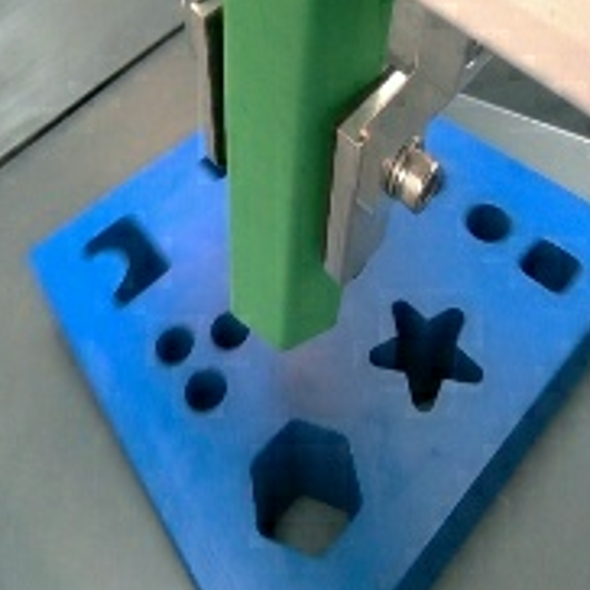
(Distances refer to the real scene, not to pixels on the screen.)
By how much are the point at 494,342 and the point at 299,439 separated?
0.088 metres

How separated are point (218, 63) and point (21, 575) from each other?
0.683 feet

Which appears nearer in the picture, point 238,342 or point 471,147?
point 238,342

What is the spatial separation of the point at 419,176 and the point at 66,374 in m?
0.250

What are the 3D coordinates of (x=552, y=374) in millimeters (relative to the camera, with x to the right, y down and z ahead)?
(104, 24, 209)

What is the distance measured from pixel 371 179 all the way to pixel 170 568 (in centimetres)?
17.6

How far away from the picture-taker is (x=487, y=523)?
0.229 metres

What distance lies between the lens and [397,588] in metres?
0.172

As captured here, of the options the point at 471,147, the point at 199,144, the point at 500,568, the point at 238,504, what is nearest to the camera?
the point at 238,504

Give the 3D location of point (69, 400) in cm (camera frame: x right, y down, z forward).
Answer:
(-12.9, 4.5, 28.1)

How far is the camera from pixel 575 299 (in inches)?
8.99

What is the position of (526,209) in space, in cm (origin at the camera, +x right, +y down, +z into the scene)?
(11.7, -3.3, 26.1)

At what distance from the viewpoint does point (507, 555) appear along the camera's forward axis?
0.726 feet

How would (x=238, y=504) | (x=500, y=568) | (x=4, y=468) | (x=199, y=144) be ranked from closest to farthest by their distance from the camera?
(x=238, y=504) → (x=500, y=568) → (x=4, y=468) → (x=199, y=144)

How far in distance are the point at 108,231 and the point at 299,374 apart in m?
0.137

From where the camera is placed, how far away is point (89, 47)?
466mm

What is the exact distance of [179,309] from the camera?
243mm

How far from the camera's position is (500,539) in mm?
225

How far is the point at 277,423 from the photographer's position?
0.675 feet

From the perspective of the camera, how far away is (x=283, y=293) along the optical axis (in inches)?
5.72

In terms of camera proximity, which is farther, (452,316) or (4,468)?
(4,468)

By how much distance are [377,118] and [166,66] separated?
1.387ft

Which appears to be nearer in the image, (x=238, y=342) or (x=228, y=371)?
(x=228, y=371)
